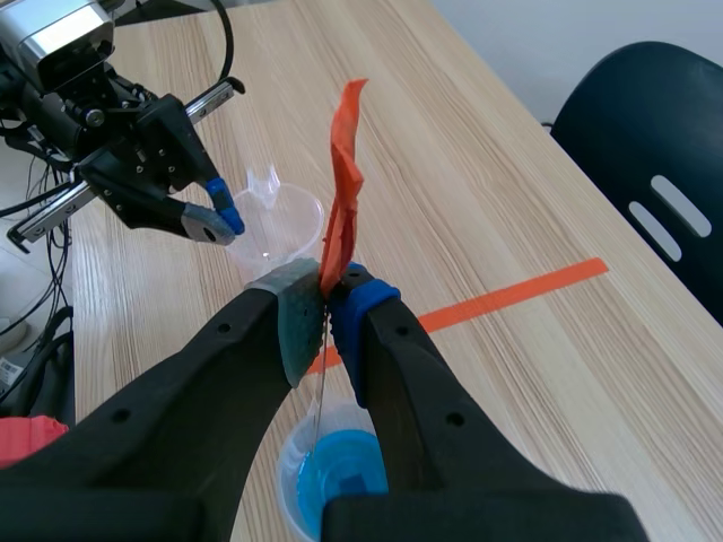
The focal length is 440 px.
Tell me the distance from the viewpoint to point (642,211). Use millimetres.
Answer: 631 mm
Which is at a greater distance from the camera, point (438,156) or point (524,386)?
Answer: point (438,156)
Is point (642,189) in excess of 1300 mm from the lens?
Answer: nope
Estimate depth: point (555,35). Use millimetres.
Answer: 911 mm
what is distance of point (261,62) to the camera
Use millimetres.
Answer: 668 mm
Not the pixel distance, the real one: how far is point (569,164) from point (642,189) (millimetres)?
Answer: 137 mm
